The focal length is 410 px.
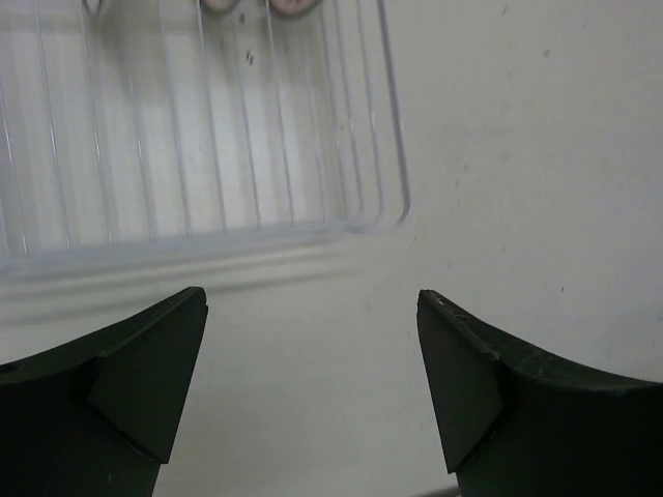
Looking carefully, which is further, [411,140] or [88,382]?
[411,140]

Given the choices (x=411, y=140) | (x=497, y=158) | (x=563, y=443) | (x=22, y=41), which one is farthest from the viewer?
(x=497, y=158)

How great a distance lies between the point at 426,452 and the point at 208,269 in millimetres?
292

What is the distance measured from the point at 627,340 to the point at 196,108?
1.865 feet

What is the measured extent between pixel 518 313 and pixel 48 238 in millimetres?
468

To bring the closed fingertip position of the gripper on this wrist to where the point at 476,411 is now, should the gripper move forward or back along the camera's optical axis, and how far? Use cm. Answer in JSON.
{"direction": "back", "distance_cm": 5.9}

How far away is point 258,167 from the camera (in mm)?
373

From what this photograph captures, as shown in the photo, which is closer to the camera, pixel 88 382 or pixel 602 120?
pixel 88 382

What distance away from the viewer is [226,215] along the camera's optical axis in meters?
0.365

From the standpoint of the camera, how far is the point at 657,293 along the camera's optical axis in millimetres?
522

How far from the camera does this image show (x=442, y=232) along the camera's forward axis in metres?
0.429

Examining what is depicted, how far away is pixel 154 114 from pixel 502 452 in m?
0.360

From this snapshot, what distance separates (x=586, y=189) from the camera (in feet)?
1.603

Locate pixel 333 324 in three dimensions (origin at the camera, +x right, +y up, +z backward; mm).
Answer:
(9, -70, -393)

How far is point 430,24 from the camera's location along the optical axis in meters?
0.426

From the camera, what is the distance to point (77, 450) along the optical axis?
0.075 meters

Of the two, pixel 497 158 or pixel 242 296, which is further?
pixel 497 158

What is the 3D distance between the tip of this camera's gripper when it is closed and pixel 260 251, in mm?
231

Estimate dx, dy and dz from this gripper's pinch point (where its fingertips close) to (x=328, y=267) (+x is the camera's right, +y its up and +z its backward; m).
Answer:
(0.010, 0.002, -0.243)

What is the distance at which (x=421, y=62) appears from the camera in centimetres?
42.3

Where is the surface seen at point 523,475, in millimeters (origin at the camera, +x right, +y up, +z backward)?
(36, -40, -72)

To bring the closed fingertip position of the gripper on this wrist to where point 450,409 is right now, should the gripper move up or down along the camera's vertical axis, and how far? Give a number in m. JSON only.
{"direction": "down", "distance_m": 0.026}

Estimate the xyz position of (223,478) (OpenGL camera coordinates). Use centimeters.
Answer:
(-9.0, -20.4, -36.3)

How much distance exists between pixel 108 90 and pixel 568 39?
51.0 centimetres

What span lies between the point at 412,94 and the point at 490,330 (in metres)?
0.371

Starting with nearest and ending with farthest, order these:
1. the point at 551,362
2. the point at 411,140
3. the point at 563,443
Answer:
the point at 563,443 → the point at 551,362 → the point at 411,140

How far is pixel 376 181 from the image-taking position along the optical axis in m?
0.407
